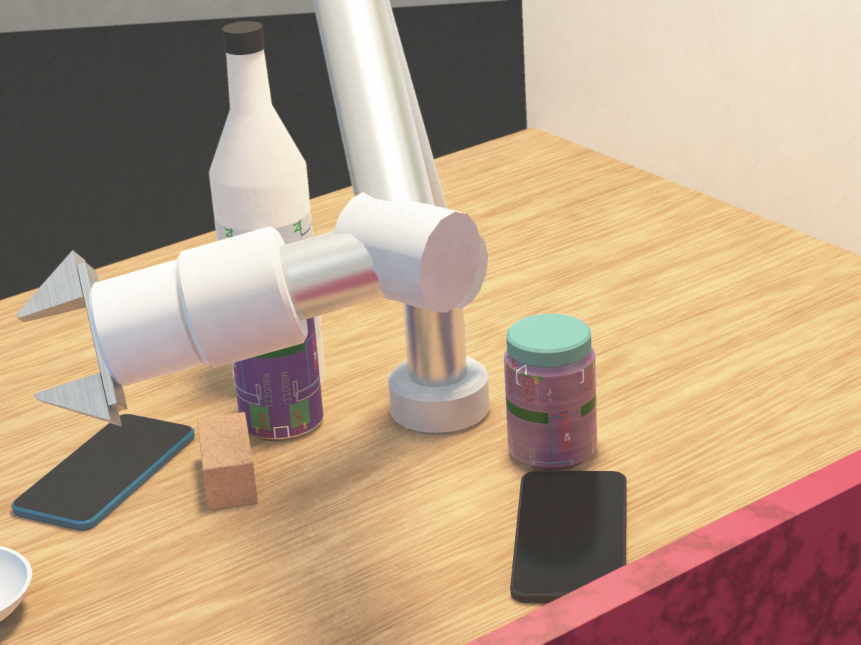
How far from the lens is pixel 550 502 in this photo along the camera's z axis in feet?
4.392

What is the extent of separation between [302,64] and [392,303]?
268.6 cm

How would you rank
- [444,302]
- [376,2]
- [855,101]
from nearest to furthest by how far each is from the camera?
[444,302]
[376,2]
[855,101]

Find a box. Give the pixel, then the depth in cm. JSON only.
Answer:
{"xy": [227, 461], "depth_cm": 136.4}

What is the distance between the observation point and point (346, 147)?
3.719 feet

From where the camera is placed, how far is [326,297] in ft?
3.551

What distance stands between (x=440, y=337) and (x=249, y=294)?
14.96 inches

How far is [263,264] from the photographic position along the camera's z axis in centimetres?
106.9

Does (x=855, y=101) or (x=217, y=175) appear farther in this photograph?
(x=855, y=101)

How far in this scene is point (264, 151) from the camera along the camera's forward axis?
1.436m

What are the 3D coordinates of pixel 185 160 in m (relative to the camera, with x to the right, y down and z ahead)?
(-0.493, -0.325, 3.776)

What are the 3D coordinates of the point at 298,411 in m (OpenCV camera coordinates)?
(-0.102, 0.068, 1.447)

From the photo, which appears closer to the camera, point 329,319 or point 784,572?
point 784,572

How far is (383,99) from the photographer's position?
3.719 feet

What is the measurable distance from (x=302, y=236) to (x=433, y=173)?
0.507 ft

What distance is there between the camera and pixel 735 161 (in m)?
1.797

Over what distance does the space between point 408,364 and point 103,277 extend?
0.419 meters

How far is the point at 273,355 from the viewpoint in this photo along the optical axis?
4.660ft
